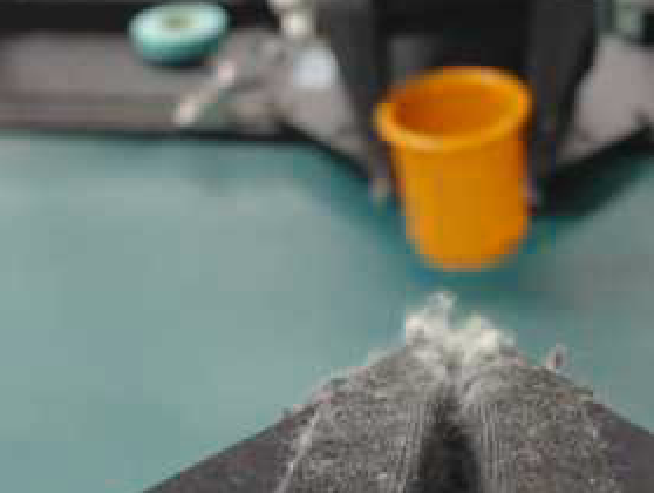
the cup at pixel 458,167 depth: 51.7 cm
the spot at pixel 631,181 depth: 66.8 cm
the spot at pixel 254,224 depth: 64.1 cm
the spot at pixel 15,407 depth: 53.4 cm
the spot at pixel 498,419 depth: 12.5 cm
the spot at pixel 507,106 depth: 54.2 cm
